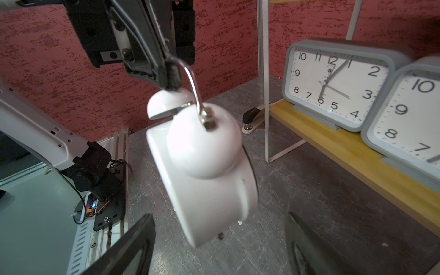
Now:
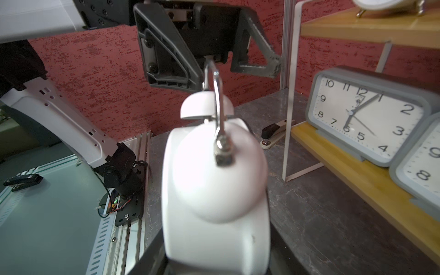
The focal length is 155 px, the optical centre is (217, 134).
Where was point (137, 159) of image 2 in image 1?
[115, 159]
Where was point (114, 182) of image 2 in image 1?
[86, 185]
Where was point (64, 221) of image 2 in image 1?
[35, 235]
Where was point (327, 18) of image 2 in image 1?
out of view
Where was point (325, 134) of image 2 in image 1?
[302, 109]
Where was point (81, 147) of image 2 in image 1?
[43, 149]
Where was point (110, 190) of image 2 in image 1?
[85, 194]
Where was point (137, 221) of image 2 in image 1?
[118, 223]
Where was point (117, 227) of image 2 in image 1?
[96, 231]
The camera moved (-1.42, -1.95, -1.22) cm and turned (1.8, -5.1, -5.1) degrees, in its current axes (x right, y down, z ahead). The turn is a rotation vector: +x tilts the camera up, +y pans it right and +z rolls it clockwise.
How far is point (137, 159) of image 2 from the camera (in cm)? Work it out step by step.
Same point in image 1: (115, 159)
Lens distortion: small
Without the rotation = (115, 159) rotated by (-1.8, 5.1, 5.1) degrees = (131, 154)
Parallax in x = 131 - 137 = -6 px, too small to triangulate
Depth ≈ 60.2 cm
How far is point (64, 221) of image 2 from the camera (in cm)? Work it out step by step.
Same point in image 1: (35, 235)
Lens distortion: small, but non-square pixels can throw off triangulation
Depth ≈ 44.9 cm
